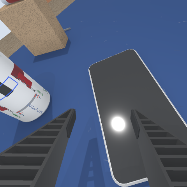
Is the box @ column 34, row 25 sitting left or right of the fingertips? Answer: left
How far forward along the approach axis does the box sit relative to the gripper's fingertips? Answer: 0.159 meters
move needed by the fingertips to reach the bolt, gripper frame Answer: left by 0.089 meters; up by 0.075 meters; forward by 0.243 meters
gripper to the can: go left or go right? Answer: left
